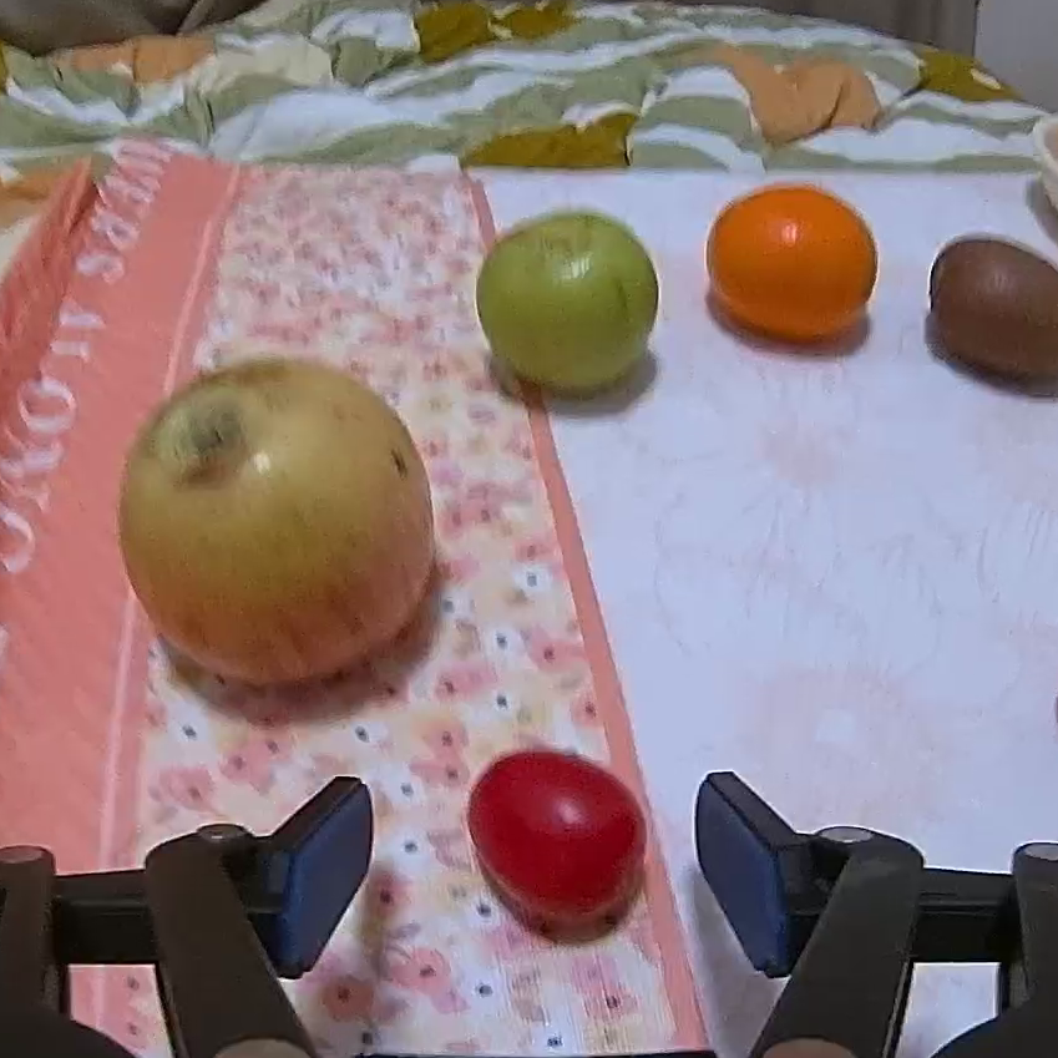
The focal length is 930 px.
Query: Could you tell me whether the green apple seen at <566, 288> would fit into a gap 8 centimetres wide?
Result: yes
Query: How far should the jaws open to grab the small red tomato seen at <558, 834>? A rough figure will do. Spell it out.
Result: three centimetres
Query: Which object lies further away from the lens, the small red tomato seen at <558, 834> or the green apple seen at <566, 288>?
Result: the green apple
